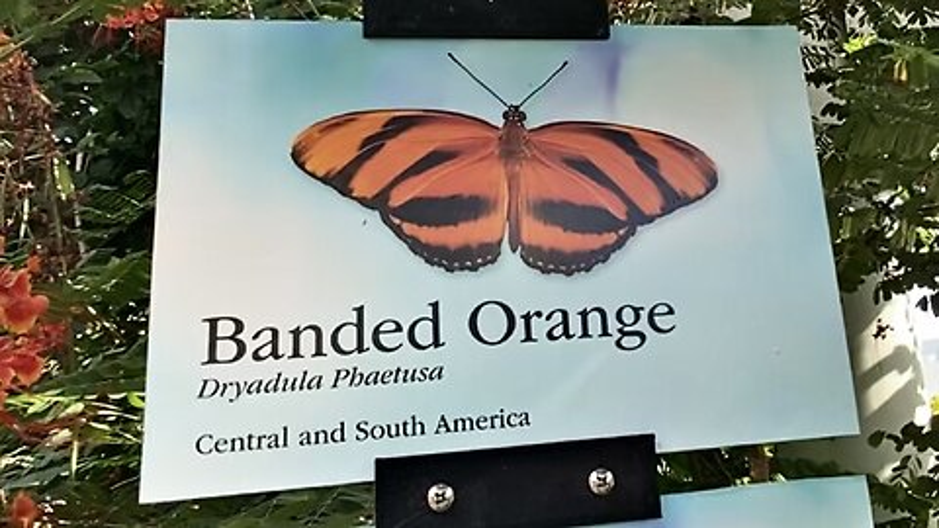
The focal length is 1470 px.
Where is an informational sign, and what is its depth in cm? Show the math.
Pixel: (482, 251)
Edges: (153, 268), (822, 233)
Size in the image = √((822 − 153)² + (268 − 233)²) = 670 px
Real size ≈ 20.5 cm
Depth = focal length × real size ÷ size in the image = 1470 × 20.5 ÷ 670 = 45.0 cm
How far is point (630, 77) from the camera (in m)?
0.478
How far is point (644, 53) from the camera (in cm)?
48.2
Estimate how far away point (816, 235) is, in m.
0.476
